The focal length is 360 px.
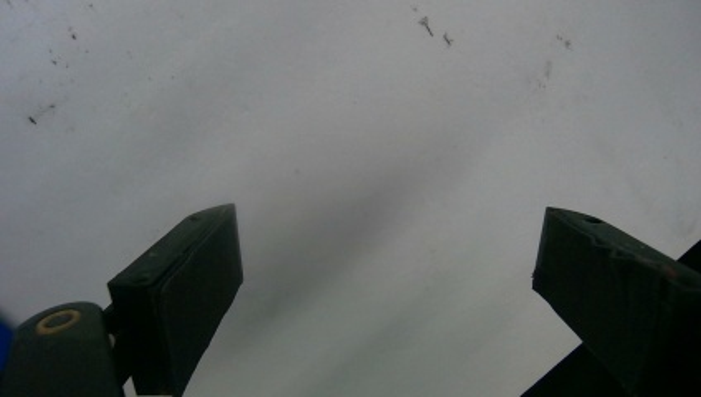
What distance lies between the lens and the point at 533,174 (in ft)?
0.510

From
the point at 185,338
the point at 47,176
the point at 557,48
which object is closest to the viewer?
the point at 185,338

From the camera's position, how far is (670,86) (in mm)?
160

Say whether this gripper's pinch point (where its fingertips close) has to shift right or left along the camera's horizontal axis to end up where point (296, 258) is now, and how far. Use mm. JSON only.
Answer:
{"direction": "left", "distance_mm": 31}

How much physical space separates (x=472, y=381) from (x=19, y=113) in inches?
8.24

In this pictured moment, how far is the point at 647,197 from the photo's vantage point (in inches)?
6.58

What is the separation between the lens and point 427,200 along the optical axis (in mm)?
149

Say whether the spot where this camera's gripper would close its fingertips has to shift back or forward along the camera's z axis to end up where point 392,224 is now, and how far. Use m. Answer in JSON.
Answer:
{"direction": "forward", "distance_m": 0.035}

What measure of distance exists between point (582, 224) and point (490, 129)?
0.255ft

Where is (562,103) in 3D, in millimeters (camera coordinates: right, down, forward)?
(91, -41, 153)

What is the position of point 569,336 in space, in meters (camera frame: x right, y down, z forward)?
(0.106, 0.067, 0.172)

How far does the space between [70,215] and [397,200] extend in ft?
0.400

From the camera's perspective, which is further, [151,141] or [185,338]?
[151,141]

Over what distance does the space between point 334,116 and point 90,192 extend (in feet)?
0.305

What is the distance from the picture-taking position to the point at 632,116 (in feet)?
0.522

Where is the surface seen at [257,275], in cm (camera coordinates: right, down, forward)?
(-3.7, 3.0, 14.3)

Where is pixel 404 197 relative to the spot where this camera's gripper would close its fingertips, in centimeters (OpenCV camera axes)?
(1.2, -0.8, 3.4)

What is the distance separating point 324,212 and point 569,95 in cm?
11.6

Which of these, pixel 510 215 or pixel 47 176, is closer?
pixel 47 176

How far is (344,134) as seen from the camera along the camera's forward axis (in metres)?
0.140

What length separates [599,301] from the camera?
0.072 m

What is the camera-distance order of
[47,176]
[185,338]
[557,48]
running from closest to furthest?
1. [185,338]
2. [47,176]
3. [557,48]

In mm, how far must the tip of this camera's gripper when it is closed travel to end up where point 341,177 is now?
35

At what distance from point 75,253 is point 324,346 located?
10.2 cm

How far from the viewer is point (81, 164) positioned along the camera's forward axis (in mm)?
126

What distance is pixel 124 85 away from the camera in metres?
0.125

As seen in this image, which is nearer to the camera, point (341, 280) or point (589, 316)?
point (589, 316)
